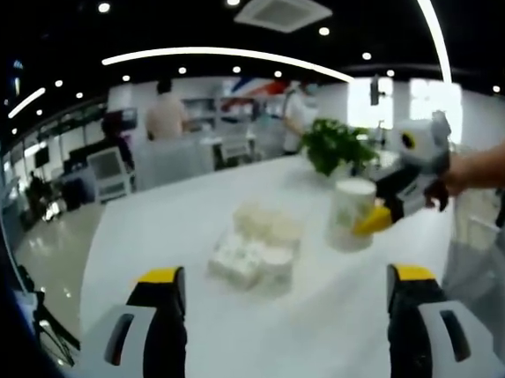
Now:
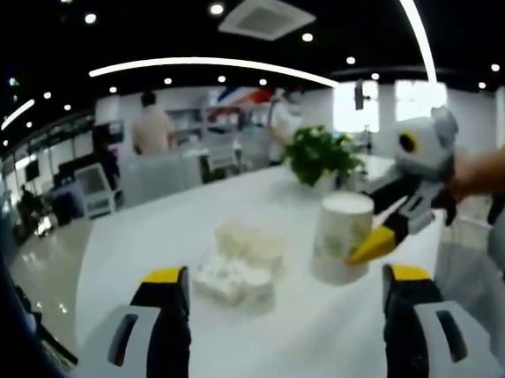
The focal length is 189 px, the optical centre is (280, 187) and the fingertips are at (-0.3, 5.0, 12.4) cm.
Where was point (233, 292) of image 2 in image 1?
[251, 273]
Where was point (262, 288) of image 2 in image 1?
[281, 268]
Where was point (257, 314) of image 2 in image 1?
[275, 295]
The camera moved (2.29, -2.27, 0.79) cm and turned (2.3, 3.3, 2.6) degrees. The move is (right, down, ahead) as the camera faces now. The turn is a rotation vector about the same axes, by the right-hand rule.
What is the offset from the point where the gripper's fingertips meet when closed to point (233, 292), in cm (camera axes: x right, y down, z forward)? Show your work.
Match in image 1: (251, 273)
Lens distortion: too large to triangulate
Estimated depth ≈ 30.9 cm
Right of the camera ≈ -8.8 cm
Down from the camera ≈ 20.0 cm
Offset = (right, down, depth) - fingertips = (-8.8, 20.0, 30.9) - (-0.3, 5.0, 12.4) = (-8.5, 15.0, 18.5) cm
Would closing now pinch that exact spot? no
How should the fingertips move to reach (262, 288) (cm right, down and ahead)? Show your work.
Match in image 1: (281, 268)
Lens distortion: too large to triangulate
Estimated depth ≈ 29.0 cm
Right of the camera ≈ -3.2 cm
Down from the camera ≈ 17.4 cm
Offset = (right, down, depth) - fingertips = (-3.2, 17.4, 29.0) - (-0.3, 5.0, 12.4) = (-2.9, 12.4, 16.6) cm
Would closing now pinch that exact spot? no
